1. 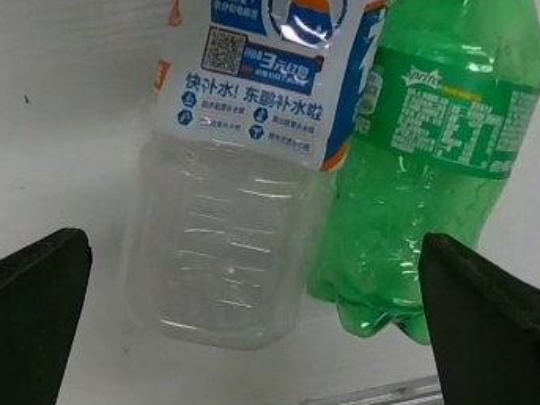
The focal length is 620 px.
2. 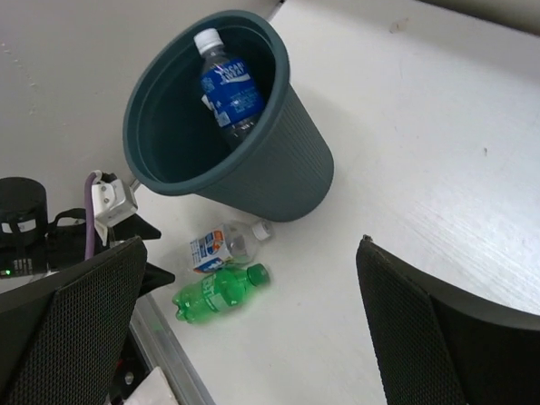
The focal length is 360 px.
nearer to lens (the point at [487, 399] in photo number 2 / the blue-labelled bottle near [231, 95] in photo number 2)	the point at [487, 399] in photo number 2
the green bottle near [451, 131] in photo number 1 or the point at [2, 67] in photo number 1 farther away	the point at [2, 67] in photo number 1
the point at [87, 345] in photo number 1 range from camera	271 mm
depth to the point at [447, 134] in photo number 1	189 mm
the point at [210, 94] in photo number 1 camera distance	177 mm
